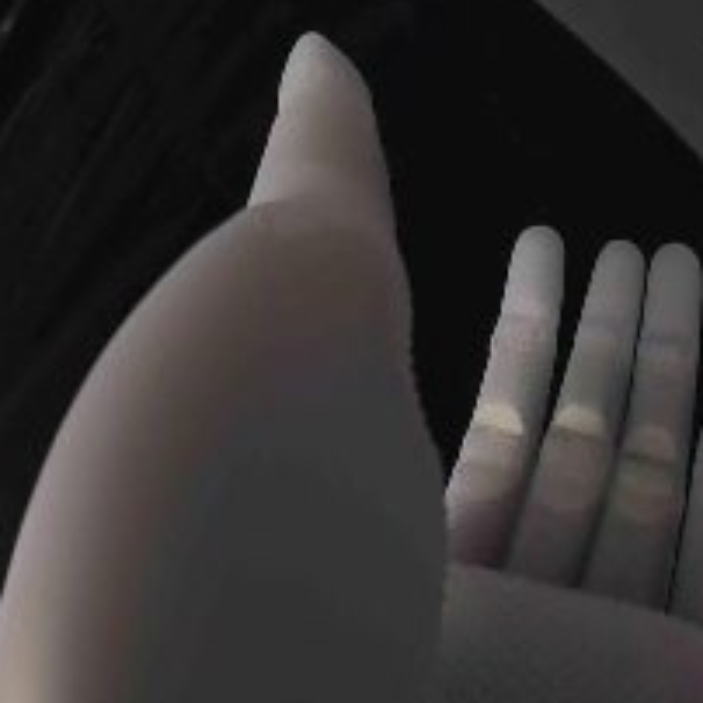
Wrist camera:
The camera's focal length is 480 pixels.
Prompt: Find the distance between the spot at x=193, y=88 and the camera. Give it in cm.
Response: Around 85.6 centimeters

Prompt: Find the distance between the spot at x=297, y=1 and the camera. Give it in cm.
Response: Around 78.9 centimeters

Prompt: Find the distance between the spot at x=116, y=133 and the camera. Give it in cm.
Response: Around 92.3 centimeters

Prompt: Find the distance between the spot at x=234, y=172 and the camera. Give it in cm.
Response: Around 80.2 centimeters

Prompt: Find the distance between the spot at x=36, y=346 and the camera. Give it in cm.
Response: Around 95.7 centimeters

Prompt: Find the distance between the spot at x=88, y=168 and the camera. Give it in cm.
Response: Around 94.5 centimeters

